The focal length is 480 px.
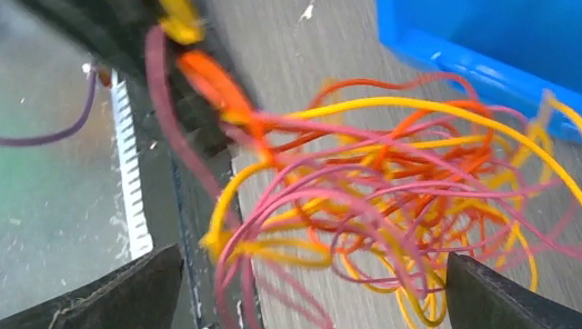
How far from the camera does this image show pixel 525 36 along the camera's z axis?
28.4 centimetres

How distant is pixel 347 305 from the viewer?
31.6 cm

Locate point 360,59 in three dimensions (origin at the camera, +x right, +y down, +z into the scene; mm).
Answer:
(50, -75, 350)

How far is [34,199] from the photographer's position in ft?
1.789

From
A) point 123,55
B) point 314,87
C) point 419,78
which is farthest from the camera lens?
point 314,87

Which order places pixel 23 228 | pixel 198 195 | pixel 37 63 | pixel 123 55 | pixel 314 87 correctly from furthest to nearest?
pixel 37 63, pixel 23 228, pixel 198 195, pixel 314 87, pixel 123 55

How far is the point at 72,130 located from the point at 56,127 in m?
0.034

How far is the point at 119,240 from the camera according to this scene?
0.453m

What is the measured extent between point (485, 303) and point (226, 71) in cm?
7.9

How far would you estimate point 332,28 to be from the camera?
36.9 cm

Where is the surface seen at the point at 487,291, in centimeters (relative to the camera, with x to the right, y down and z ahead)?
(4.4, 2.9, 10.4)

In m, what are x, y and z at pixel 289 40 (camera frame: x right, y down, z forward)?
(-0.001, -0.097, 0.391)

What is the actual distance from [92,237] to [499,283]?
443mm

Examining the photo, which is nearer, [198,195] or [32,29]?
[198,195]

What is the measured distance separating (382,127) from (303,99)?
71 mm

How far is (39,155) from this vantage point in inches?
21.90

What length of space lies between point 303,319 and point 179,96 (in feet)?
0.832

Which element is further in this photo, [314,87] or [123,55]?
[314,87]

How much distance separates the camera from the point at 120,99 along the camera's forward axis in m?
0.491

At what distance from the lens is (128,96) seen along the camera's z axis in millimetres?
485

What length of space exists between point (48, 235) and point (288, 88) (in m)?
0.319

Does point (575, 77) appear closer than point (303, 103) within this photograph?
Yes

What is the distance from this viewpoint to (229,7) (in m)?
0.436
